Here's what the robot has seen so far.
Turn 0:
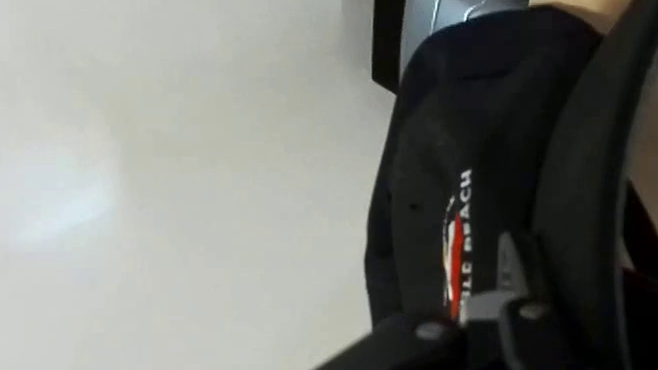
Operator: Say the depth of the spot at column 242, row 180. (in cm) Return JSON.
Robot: {"result_cm": 132}
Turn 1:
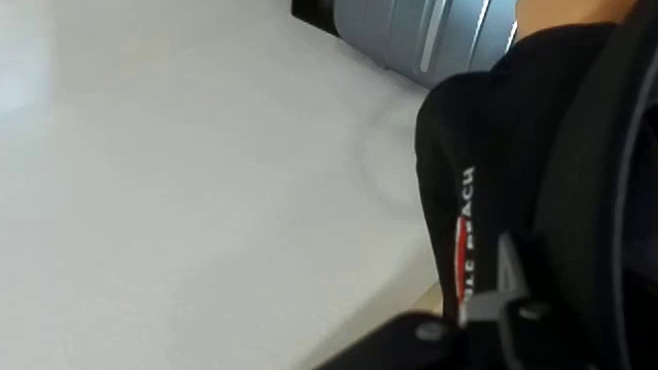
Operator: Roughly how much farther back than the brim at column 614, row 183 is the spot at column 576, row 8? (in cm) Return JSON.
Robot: {"result_cm": 37}
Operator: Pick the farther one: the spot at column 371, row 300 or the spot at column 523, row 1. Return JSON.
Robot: {"result": "spot at column 371, row 300"}
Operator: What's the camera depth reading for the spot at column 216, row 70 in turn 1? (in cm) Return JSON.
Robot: {"result_cm": 135}
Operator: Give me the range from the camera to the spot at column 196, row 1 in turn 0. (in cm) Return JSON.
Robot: {"result_cm": 118}
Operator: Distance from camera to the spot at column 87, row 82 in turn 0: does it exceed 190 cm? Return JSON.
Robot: {"result": false}
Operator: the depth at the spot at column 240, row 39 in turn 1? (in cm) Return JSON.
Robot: {"result_cm": 147}
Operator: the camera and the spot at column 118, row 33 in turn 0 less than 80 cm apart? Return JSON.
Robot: {"result": false}
